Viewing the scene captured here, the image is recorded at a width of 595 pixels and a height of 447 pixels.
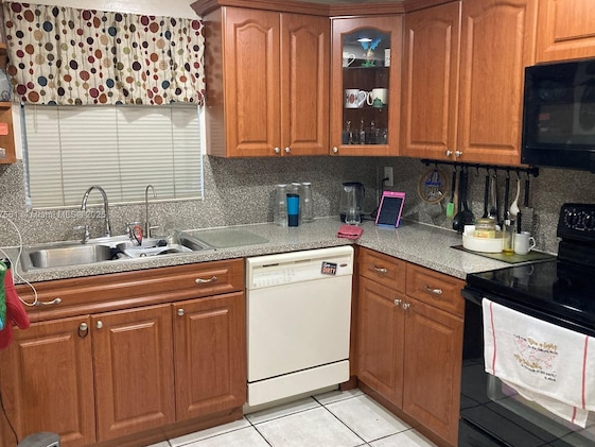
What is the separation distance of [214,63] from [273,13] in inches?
16.2

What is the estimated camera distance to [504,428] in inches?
82.8

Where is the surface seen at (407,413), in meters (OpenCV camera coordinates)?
(0.54, 0.93, 2.75)

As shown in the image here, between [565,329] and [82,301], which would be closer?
[565,329]

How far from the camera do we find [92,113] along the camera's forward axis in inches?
116

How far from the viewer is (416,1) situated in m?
2.92

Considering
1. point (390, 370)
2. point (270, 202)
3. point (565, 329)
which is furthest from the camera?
point (270, 202)

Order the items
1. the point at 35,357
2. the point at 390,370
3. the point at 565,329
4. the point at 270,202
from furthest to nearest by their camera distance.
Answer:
the point at 270,202 > the point at 390,370 > the point at 35,357 > the point at 565,329

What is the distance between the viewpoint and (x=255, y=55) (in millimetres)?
2991

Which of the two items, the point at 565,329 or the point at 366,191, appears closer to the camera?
the point at 565,329

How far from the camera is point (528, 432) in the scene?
2007 mm

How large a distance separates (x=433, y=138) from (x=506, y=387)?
4.36 feet

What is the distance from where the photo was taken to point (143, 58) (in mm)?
2983

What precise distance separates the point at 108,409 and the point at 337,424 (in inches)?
44.4

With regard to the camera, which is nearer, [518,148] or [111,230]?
[518,148]

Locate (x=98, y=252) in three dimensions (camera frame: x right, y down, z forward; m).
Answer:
(-1.03, 0.15, 2.91)

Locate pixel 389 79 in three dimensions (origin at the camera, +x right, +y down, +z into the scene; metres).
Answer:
(0.52, -0.81, 3.11)

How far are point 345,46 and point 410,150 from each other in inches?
27.9

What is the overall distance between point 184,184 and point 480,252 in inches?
66.1

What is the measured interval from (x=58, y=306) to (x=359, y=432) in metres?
1.55

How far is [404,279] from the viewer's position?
8.80 ft

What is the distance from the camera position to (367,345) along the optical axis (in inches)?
119

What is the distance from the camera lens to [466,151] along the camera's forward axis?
2714 mm
